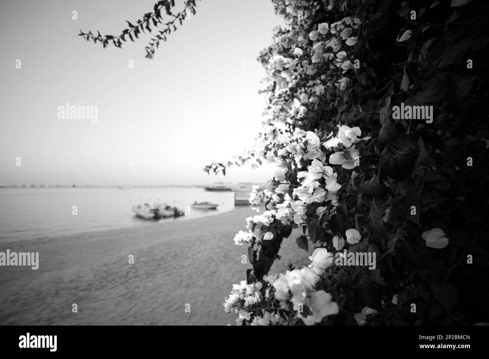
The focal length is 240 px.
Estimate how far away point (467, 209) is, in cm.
56.6
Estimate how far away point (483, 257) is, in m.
0.514
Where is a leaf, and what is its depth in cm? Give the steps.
Location: (368, 293)
Edge pixels: (359, 279), (379, 310)
Span in the image = √((379 − 359)² + (310 − 279)²) = 37 px
True span ≈ 7.0 cm
Distance = focal length × true span ÷ span in the image = 240 × 7.0 ÷ 37 = 45.4 cm
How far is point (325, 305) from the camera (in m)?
0.436
